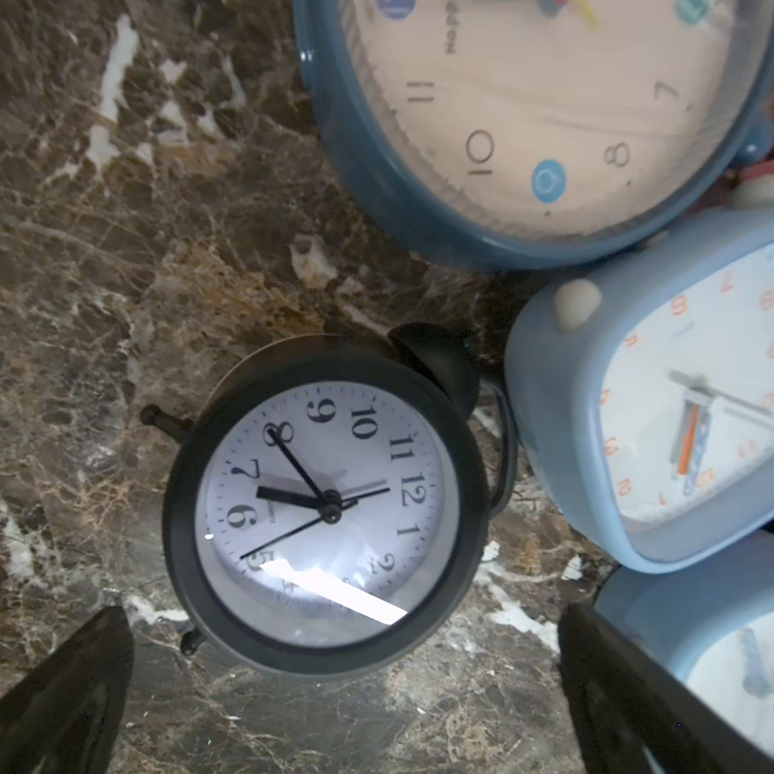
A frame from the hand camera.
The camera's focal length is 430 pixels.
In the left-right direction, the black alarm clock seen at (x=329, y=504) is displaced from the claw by 4 mm left.
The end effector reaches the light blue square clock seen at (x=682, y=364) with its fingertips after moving 99 mm right, 36 mm up and 54 mm forward.
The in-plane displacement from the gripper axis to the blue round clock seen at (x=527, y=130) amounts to 48 mm right and 93 mm up.
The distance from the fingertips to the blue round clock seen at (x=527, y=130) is 125 mm.
